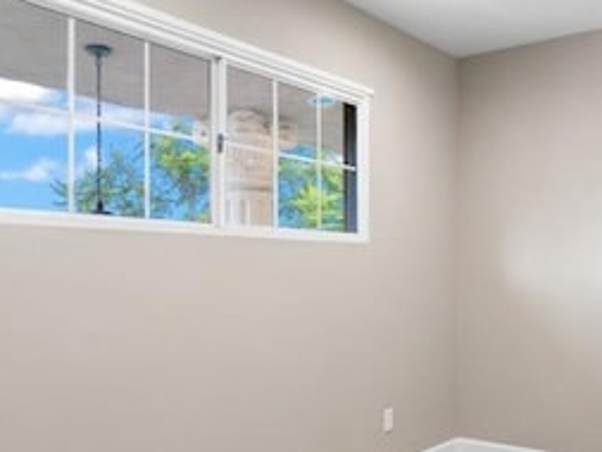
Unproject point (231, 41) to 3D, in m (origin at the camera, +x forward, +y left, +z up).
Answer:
(3.01, 0.27, 0.79)

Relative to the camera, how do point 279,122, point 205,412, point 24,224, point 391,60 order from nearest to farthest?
1. point 24,224
2. point 205,412
3. point 279,122
4. point 391,60

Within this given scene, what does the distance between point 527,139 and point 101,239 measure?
2.73 meters

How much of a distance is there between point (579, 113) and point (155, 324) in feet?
9.07

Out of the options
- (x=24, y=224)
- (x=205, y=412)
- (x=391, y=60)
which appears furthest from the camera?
(x=391, y=60)

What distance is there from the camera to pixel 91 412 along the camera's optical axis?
244 cm

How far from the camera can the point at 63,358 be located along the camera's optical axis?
2382 mm

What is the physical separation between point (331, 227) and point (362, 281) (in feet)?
1.14

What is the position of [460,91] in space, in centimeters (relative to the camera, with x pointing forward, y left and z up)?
(446, -110, 90)

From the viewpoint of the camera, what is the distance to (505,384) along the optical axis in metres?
4.08

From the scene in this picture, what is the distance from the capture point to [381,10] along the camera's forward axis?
12.3 ft

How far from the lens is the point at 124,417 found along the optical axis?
254 cm

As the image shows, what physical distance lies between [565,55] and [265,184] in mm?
2108

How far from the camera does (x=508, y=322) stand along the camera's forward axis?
411 cm

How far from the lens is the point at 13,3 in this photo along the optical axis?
7.97 ft

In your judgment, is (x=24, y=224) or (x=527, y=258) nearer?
(x=24, y=224)

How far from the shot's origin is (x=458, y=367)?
431 cm

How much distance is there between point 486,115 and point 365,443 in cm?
225

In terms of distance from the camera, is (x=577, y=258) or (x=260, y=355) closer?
(x=260, y=355)

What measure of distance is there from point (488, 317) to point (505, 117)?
1.31 m

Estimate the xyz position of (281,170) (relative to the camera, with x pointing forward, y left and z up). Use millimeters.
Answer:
(3333, 71, 266)

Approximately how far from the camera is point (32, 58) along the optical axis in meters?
2.47
